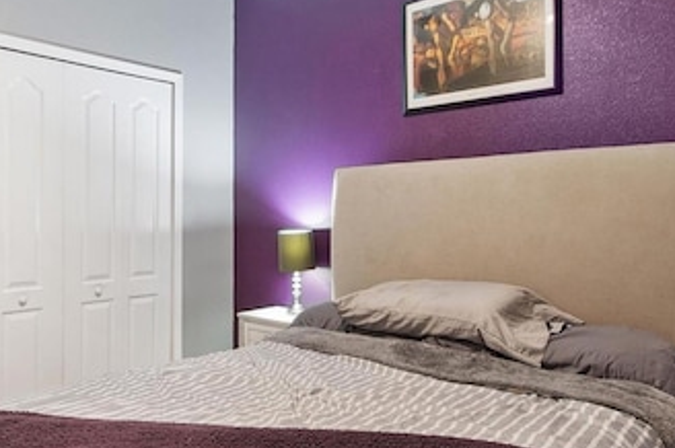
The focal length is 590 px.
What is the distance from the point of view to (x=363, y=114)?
333cm

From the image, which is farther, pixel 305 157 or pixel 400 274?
pixel 305 157

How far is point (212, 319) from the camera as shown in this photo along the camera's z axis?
12.6 ft

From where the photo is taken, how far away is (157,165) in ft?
11.4

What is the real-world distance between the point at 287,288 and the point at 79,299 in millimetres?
1258

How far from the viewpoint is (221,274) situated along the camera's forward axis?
3.91 m

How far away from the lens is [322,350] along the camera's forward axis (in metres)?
2.31

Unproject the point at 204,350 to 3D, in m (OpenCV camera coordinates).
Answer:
(-0.89, 0.83, 3.83)

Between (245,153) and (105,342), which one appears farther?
(245,153)

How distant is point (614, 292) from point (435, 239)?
73 centimetres

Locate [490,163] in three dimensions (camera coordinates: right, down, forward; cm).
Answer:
(64, -27, 273)

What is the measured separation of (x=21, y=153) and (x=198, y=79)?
1.30 metres

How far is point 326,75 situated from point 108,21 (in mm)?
1284

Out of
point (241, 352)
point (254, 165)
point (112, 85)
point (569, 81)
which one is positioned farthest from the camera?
point (254, 165)

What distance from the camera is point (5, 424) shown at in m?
1.23

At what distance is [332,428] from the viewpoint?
1.43m

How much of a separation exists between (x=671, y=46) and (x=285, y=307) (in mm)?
2292

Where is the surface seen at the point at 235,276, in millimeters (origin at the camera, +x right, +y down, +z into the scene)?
(-711, 355, 3978)

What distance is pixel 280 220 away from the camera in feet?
12.2

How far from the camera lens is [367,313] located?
252 centimetres

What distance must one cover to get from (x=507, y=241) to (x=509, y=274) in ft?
0.45

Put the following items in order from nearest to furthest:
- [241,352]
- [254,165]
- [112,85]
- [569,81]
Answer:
[241,352] → [569,81] → [112,85] → [254,165]

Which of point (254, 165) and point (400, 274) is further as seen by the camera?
point (254, 165)
